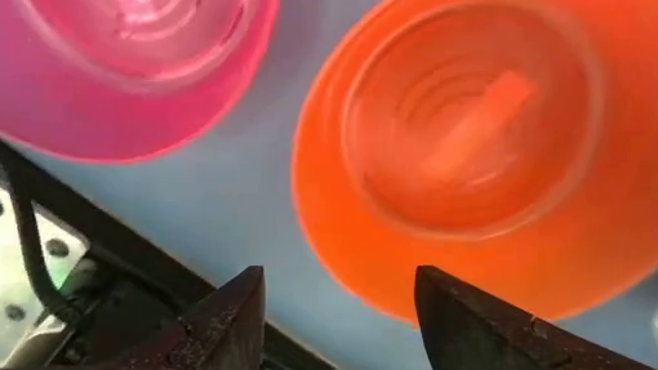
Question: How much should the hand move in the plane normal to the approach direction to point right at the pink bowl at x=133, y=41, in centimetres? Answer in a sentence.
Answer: The in-plane displacement from the gripper axis to the pink bowl at x=133, y=41 amounts to 7.1 centimetres left and 6.2 centimetres up.

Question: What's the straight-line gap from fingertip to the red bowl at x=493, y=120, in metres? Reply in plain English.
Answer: Straight-line range from the fingertips to the red bowl at x=493, y=120: 0.089 metres.

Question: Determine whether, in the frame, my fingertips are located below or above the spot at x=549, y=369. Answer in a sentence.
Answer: The fingertips appear above the spot at x=549, y=369 in the frame.

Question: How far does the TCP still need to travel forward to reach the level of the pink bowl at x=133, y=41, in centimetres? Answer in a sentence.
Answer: Along the tool axis, the pink bowl at x=133, y=41 sits beyond the tool tip by 6.5 centimetres.

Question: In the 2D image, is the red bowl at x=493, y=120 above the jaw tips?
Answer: Yes.

